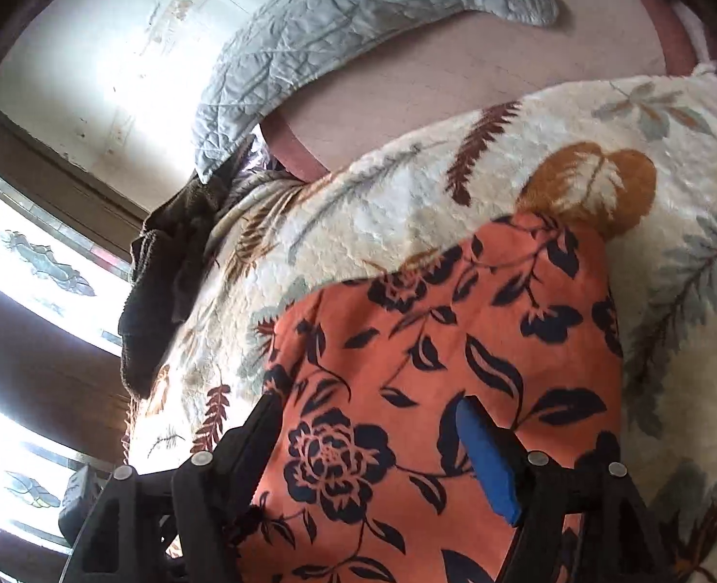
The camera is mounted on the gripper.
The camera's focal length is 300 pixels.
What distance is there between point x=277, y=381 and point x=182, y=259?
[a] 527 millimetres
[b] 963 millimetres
[a]
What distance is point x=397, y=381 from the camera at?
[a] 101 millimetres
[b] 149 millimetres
[b]
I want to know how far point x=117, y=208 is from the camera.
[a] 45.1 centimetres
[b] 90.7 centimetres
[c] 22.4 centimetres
[b]
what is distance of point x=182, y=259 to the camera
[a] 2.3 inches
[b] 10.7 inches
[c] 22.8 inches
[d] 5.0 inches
[c]
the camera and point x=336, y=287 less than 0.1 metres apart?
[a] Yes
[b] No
[b]
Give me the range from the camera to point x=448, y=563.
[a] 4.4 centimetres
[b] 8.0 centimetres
[b]
